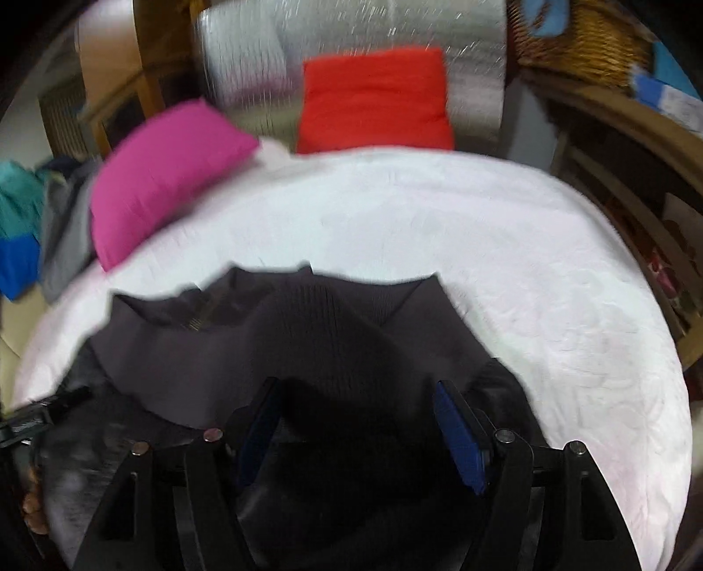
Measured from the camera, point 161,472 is 2 inches away.
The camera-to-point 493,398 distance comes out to 5 inches.
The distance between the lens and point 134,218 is 13 inches.
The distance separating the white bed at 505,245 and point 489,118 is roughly 25 inches.
